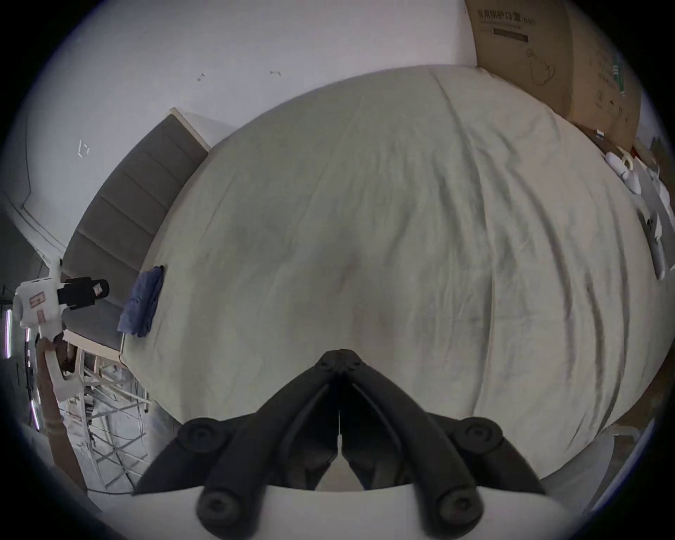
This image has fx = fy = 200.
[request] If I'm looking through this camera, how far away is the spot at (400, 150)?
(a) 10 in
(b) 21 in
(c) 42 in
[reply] a
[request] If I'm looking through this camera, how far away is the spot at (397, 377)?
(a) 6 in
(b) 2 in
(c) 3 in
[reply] a
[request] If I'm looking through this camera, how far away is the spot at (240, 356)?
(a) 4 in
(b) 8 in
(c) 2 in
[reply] b
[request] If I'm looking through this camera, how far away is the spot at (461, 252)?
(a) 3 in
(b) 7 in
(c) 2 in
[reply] b
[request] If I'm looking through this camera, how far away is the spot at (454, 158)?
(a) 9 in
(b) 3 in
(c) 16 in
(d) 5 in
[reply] a
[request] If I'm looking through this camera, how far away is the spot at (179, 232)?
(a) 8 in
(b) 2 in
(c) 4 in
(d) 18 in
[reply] d
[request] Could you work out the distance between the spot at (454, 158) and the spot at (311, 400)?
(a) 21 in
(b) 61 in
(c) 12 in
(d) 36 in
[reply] c
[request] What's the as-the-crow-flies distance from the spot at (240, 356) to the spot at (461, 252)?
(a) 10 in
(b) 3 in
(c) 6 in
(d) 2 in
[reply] a
